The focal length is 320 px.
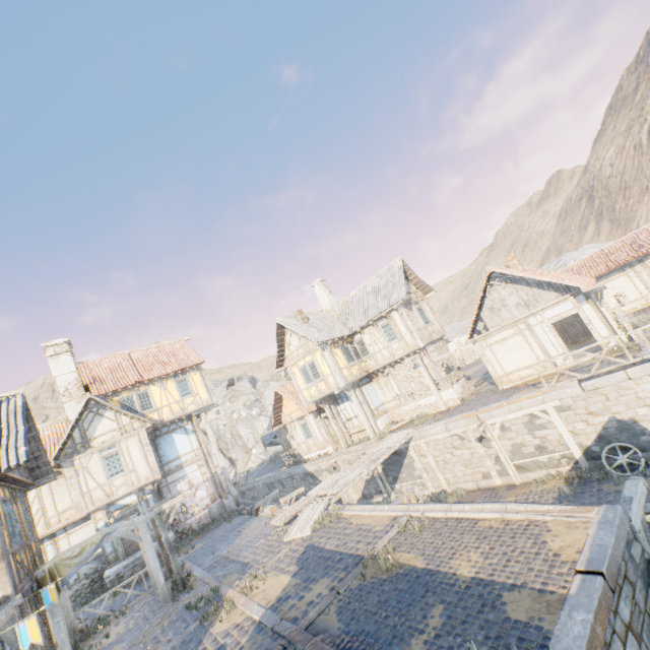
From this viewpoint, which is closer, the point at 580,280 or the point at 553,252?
the point at 580,280

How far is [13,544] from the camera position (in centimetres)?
912

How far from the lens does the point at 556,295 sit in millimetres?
15570

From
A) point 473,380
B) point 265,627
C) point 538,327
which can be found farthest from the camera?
point 473,380

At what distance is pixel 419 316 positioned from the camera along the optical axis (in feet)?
70.5

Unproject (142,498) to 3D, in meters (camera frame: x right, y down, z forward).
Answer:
(-10.37, 9.85, 18.48)

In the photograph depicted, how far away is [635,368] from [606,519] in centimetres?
884

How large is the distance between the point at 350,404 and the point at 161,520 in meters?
13.5

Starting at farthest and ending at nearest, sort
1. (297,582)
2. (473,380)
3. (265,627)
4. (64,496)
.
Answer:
(473,380) → (64,496) → (297,582) → (265,627)

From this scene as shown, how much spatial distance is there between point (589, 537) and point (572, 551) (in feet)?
1.29

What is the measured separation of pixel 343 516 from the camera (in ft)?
36.8

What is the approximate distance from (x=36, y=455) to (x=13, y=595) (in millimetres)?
6482

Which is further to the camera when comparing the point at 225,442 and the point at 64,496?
the point at 225,442

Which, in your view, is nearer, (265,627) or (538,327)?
(265,627)

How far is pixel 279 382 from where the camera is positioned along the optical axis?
58500mm

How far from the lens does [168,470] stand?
66.9ft

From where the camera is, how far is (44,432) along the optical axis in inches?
776

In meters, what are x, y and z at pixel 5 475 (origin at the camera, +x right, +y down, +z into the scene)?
(-9.04, 4.27, 9.20)

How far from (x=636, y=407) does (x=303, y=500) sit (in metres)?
13.4

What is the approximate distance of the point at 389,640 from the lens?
17.3ft

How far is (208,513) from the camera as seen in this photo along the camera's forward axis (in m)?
20.4

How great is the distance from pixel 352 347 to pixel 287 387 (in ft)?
23.5

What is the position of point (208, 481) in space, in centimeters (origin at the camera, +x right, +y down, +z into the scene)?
(-761, 1027, 2128)
